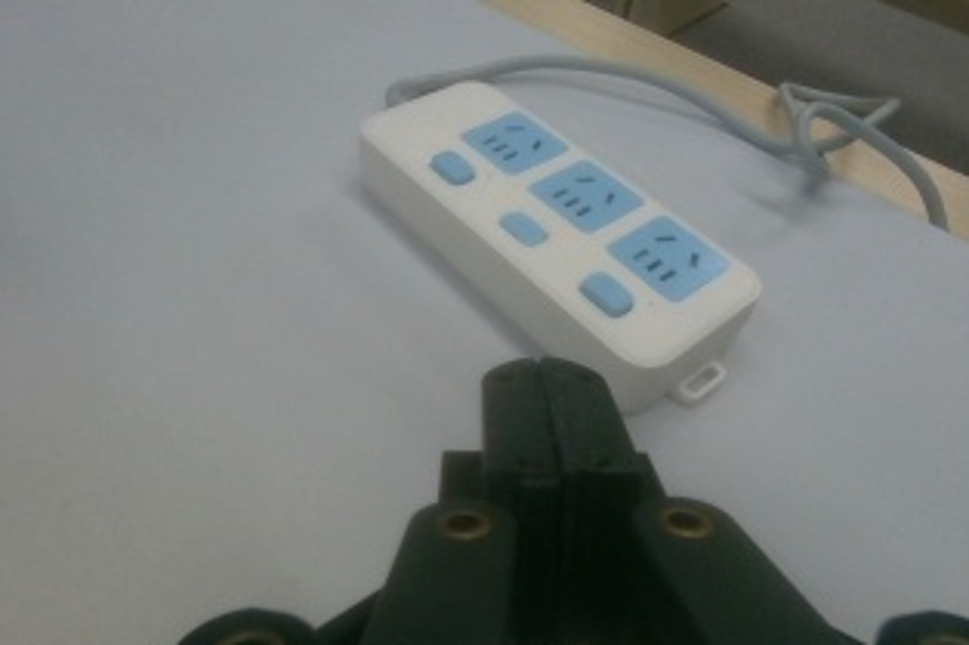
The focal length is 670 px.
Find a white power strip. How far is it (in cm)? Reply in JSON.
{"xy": [624, 294], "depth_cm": 22.7}
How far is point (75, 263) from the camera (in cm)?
26.0
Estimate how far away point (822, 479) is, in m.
0.23
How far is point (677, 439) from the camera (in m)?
0.23
